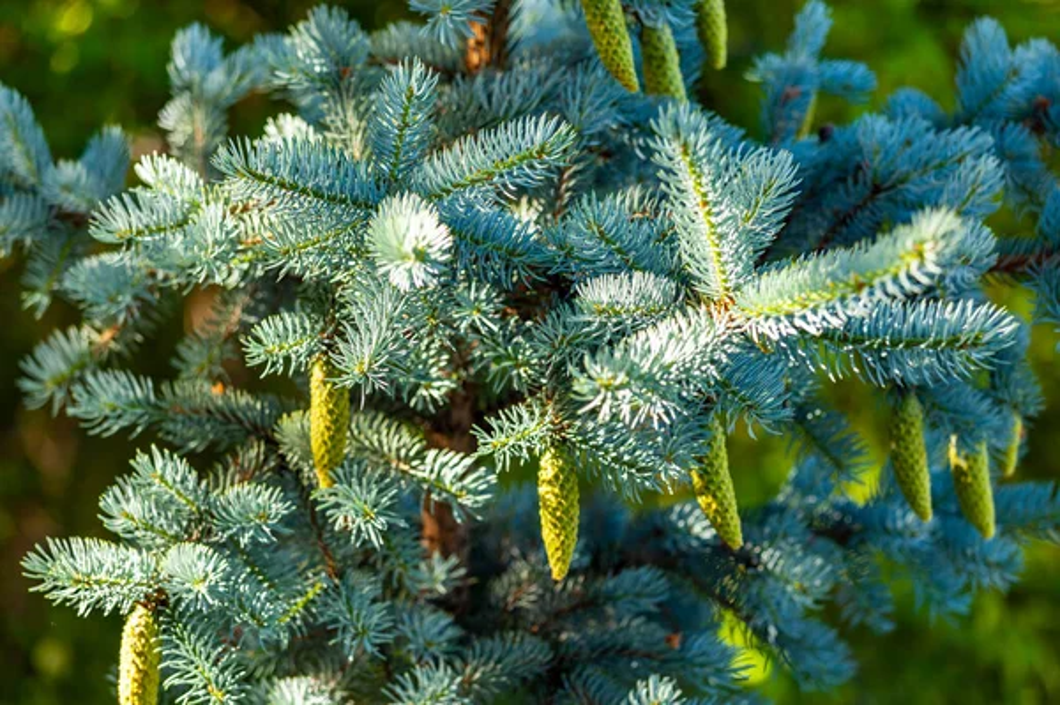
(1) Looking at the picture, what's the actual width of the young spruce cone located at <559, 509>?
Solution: about 2.1 cm
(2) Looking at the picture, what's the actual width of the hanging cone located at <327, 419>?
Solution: about 2.4 cm
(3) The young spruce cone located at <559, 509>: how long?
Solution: about 7.7 cm
